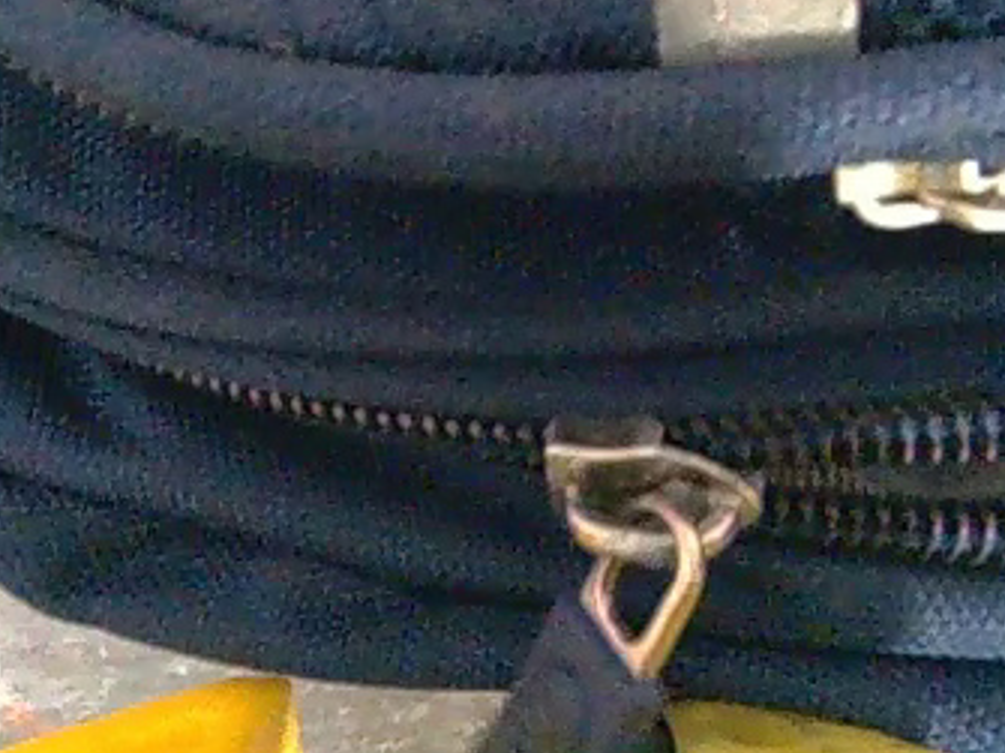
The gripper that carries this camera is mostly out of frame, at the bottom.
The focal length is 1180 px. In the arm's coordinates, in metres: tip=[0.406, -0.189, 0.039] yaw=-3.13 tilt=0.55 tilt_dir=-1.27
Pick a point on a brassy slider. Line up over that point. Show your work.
Brassy slider: pixel (643, 475)
Going straight down, the gripper lands at: (448, 731)
Offset right in the picture: about 0.016 m
Offset up in the picture: about 0.021 m
Picture right, in the arm's axes = (cos(yaw), sin(yaw)) = (cos(-3.13), sin(-3.13)) = (-1.000, -0.012)
Picture up, in the arm's axes = (-sin(yaw), cos(yaw)) = (0.012, -1.000)
Move = offset right * picture right + offset up * picture up = 0.016 * (-1.000, -0.012) + 0.021 * (0.012, -1.000) = (-0.016, -0.021) m
New position = tip + move = (0.406, -0.189) + (-0.016, -0.021) = (0.390, -0.210) m
Length of the move = sqrt((-0.016)^2 + (-0.021)^2) = 0.026 m
Already lined up (within 0.02 m)? 0.026 >= 0.02, so no
